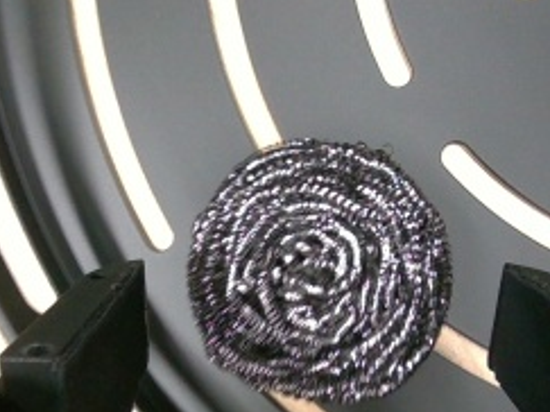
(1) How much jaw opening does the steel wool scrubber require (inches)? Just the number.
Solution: 2.3
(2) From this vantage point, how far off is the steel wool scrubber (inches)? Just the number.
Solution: 4.1
